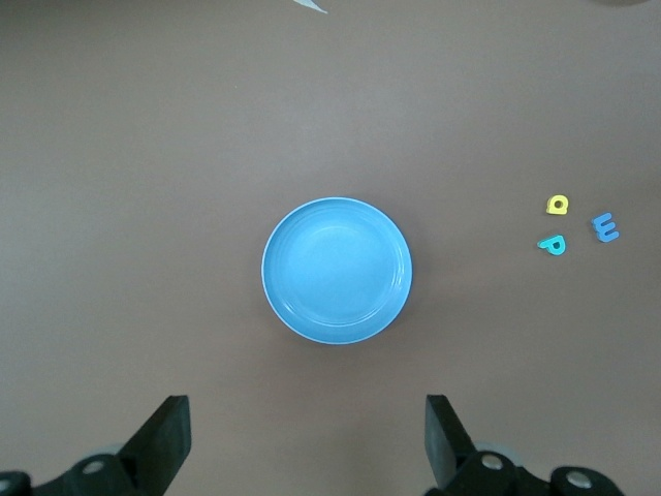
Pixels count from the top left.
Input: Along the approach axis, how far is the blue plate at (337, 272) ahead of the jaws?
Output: ~383mm.
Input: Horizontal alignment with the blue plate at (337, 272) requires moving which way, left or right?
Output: Right.
